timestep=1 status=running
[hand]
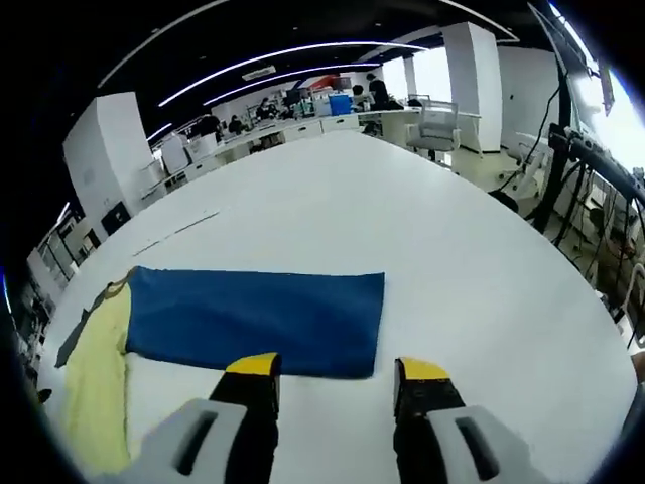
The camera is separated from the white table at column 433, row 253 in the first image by 177 mm.
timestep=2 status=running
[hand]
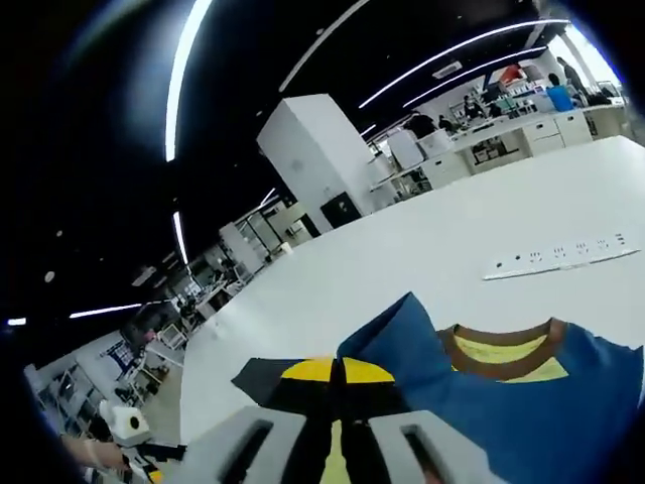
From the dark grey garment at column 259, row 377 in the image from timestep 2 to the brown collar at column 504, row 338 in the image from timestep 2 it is 404 mm.
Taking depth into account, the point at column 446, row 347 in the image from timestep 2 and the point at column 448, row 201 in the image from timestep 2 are 527 mm apart.
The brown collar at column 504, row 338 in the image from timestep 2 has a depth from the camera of 152 mm.
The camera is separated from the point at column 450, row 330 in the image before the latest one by 122 mm.
